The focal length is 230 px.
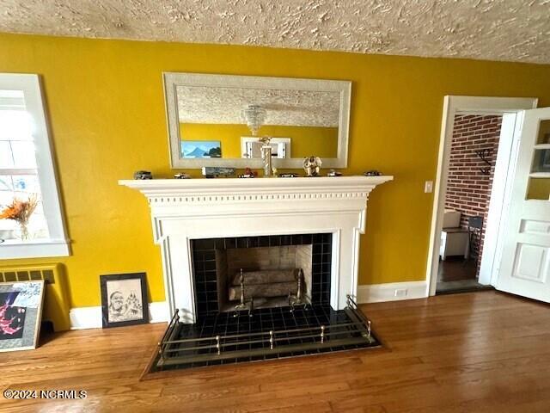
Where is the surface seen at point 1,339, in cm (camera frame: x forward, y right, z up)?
(173, -205, -99)

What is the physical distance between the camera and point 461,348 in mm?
1700

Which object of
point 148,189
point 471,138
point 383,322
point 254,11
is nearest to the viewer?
point 254,11

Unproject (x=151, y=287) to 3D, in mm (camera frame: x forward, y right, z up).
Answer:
(2008, -1072, -706)

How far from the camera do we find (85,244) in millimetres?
1870

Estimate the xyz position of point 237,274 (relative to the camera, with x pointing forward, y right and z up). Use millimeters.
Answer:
(2205, -357, -652)

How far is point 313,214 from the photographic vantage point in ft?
6.48

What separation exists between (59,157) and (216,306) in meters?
1.71

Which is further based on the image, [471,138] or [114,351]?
[471,138]

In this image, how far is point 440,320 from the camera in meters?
2.02

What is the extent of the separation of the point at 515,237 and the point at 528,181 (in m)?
0.56

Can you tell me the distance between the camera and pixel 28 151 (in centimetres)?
179

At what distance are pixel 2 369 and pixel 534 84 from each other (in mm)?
4785

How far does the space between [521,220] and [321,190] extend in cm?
207

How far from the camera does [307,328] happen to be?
182 cm

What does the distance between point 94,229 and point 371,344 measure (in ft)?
7.70

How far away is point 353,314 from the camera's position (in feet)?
6.72

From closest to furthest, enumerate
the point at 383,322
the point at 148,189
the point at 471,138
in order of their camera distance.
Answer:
the point at 148,189
the point at 383,322
the point at 471,138

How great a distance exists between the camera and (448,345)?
5.69 feet

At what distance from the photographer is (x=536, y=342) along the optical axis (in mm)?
1747

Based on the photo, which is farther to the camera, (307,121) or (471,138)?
(471,138)

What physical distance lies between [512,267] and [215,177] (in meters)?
3.04

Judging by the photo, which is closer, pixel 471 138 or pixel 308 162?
pixel 308 162
